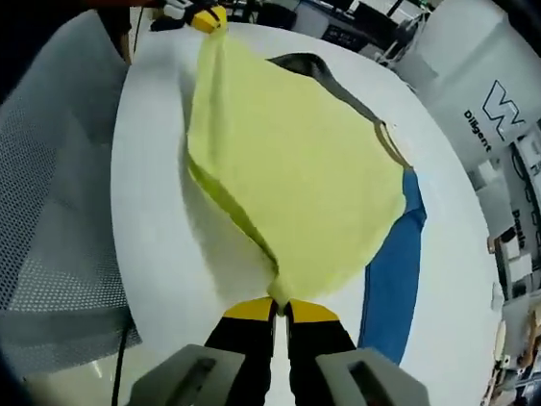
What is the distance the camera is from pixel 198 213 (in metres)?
0.19

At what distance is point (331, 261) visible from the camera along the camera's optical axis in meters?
0.21

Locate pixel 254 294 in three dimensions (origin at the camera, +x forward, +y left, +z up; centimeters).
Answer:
(17.3, 1.5, -8.4)

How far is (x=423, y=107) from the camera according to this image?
728 millimetres

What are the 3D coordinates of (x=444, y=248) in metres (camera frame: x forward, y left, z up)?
(0.307, -0.371, -0.096)

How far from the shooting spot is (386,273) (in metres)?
0.23

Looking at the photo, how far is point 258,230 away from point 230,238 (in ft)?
0.09

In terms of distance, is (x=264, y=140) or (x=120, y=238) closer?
(x=120, y=238)

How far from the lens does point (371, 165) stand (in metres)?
0.30

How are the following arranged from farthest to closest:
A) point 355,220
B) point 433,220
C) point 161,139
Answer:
1. point 433,220
2. point 355,220
3. point 161,139

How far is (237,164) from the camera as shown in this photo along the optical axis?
220mm

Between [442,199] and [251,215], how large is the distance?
0.49 meters

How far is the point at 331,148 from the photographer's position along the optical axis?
0.920 ft

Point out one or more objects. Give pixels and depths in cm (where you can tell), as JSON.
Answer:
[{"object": "table", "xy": [162, 254], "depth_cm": 16.4}, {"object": "template", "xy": [394, 273], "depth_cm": 23.5}, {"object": "shirt", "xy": [292, 167], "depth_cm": 24.1}, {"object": "grey mesh chair", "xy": [47, 225]}]

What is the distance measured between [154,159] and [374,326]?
1.077ft

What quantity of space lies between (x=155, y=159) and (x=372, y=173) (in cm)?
30.5

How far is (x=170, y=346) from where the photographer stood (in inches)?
5.09
